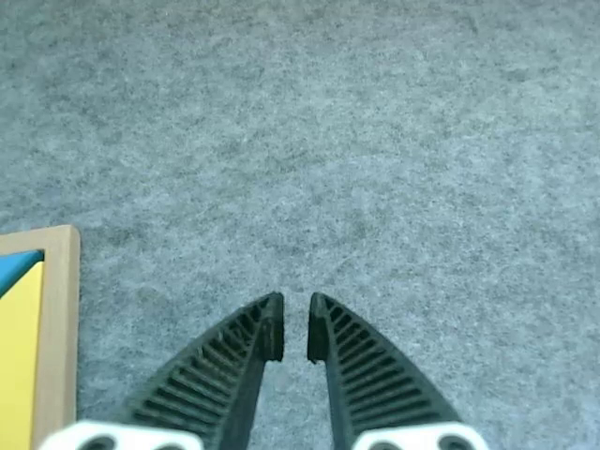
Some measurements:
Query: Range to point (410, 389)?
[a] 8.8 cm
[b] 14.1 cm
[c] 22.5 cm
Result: a
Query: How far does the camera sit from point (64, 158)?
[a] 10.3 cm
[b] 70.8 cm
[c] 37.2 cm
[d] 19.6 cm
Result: d
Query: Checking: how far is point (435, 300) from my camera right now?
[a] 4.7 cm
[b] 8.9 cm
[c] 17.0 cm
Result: c
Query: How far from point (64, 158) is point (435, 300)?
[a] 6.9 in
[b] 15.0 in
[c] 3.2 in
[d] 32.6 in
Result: a
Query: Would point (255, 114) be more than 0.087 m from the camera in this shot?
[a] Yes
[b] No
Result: a
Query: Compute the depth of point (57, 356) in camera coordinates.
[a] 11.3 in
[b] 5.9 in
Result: b
